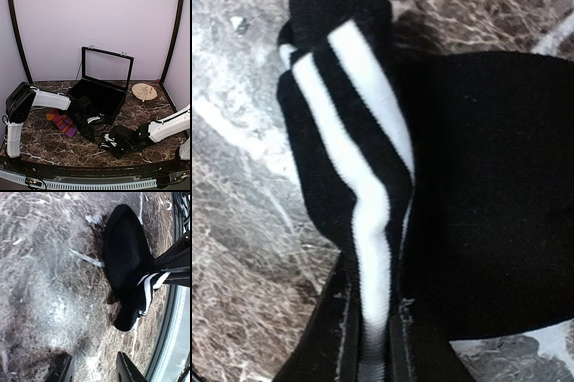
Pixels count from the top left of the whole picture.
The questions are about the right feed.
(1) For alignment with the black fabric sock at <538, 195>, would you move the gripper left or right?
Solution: Right.
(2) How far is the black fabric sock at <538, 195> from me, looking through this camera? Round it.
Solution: 8 centimetres.
